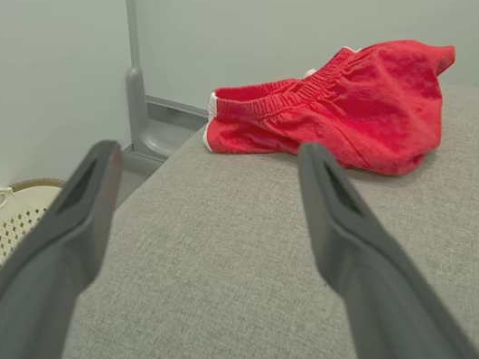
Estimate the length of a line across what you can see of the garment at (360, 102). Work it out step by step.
True span ≈ 18.5 cm
Edge pixels: (240, 86), (440, 113)
Apparent span = √((440 − 240)² + (113 − 86)²) = 202 px
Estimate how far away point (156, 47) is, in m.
1.053
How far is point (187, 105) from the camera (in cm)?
108.6
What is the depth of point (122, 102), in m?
0.855
